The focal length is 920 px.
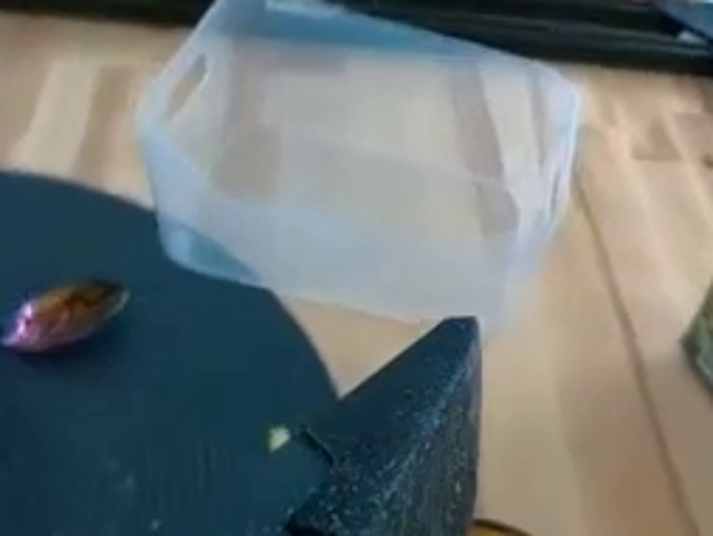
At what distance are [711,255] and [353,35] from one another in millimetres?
274

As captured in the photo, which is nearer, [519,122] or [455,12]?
[519,122]

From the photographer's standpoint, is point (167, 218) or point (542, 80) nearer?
point (167, 218)

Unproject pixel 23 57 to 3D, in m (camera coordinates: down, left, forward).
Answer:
(-0.124, 0.190, 0.581)

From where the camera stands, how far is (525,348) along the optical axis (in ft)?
1.513

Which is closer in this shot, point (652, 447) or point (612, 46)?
point (652, 447)

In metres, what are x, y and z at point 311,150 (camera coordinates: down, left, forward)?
(-0.068, 0.024, 0.546)

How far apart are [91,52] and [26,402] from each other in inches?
9.99

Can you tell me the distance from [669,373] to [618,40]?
294 millimetres

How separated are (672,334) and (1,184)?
35.2 centimetres

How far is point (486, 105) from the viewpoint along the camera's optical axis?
0.597 m

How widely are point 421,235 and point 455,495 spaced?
1.386 ft

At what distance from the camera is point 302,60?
60.7cm

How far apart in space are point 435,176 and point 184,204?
6.13 inches

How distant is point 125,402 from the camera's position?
1.388 feet

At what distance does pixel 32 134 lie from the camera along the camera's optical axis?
21.11 inches

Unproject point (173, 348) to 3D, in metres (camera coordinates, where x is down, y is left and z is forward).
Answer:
(0.035, 0.079, 0.443)

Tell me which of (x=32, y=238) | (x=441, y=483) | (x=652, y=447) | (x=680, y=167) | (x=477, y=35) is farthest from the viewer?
(x=477, y=35)

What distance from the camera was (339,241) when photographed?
17.87 inches

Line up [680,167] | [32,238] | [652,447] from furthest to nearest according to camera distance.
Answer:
[680,167]
[32,238]
[652,447]

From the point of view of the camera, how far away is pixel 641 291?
49.6cm

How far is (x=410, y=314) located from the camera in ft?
1.544

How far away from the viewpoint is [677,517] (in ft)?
1.318
